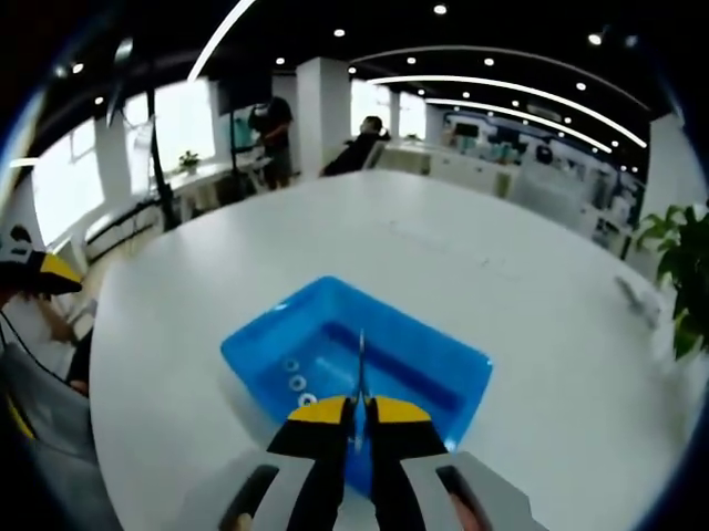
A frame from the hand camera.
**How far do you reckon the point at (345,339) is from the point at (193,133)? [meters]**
~4.486m

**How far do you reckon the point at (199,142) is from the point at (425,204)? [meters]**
~4.255m

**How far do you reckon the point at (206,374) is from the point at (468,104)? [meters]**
~6.500m

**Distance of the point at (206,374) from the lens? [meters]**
~0.182m

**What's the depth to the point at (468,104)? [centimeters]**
~402.5cm

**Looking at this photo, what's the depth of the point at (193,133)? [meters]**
~2.628m

